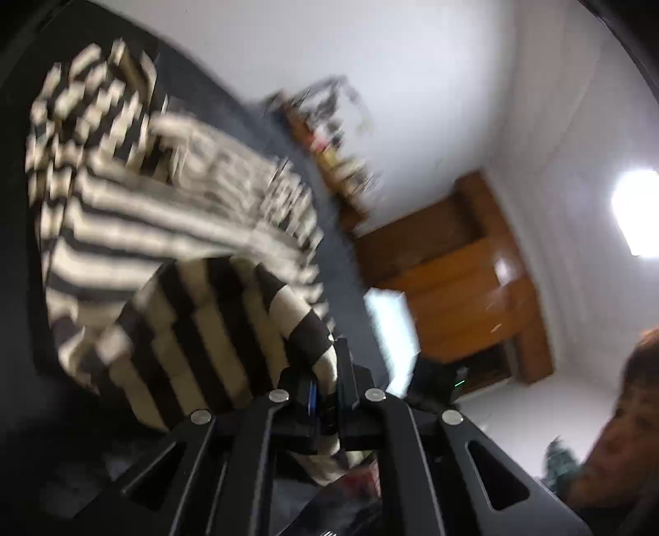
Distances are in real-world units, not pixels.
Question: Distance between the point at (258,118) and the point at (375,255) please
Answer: approximately 400 centimeters

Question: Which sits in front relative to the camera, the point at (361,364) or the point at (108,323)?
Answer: the point at (108,323)

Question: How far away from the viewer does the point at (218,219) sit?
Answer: approximately 25 centimeters

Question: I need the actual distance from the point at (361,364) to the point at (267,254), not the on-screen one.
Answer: approximately 27 centimeters

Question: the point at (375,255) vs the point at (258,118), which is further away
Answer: the point at (375,255)

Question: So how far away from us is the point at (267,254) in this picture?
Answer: approximately 31 centimeters

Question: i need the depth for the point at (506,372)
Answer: approximately 355 centimeters

